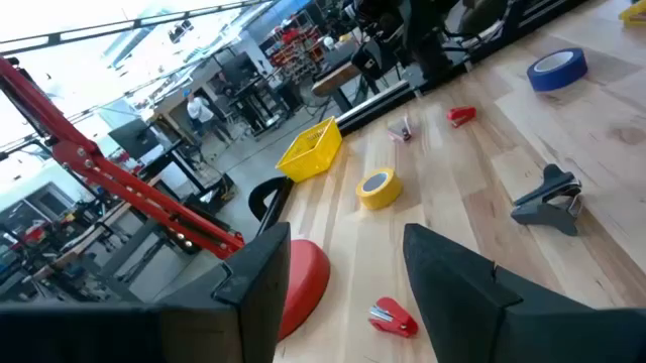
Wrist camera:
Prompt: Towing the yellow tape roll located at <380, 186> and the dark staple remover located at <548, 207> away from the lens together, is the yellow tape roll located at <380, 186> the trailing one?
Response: No

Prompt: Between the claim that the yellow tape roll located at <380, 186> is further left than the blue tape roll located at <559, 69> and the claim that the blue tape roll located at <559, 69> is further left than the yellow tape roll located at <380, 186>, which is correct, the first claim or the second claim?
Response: The first claim

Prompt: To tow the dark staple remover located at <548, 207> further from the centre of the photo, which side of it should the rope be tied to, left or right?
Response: Right

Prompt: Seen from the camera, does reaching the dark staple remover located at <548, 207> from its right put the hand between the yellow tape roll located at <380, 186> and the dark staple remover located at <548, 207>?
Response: No

